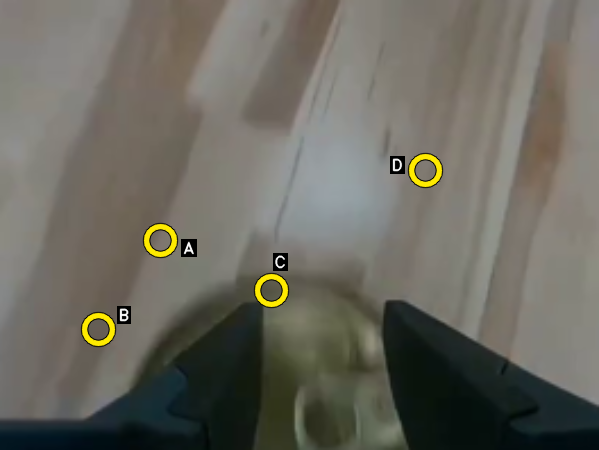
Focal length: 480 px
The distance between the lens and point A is 17.2 centimetres.
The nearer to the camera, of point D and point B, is point B.
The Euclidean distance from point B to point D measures 13.4 centimetres.
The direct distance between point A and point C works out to 4.4 centimetres.
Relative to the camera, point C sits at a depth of 17.0 centimetres.
